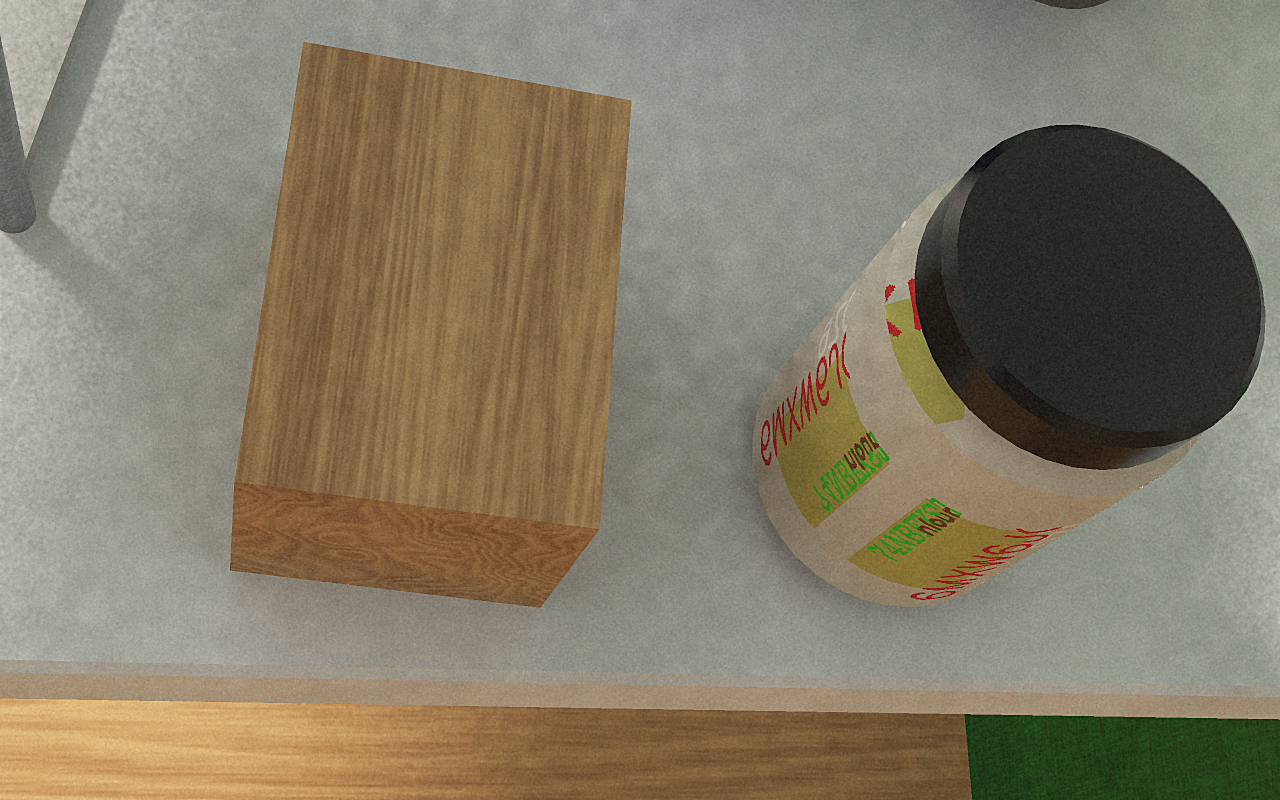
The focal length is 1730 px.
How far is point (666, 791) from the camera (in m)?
1.247
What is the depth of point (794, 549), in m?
0.353
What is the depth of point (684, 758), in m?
1.258
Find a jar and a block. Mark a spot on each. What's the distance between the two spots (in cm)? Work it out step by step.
Jar: at (1009, 366), depth ≈ 26.8 cm
Block: at (434, 332), depth ≈ 29.8 cm
Gap in the image plane ≈ 9.3 cm
Depth gap = 29.8 - 26.8 = 3.0 cm
Distance = sqrt(gap in the image plane^2 + depth gap^2) = sqrt(9.3^2 + 3.0^2) = 9.8 cm
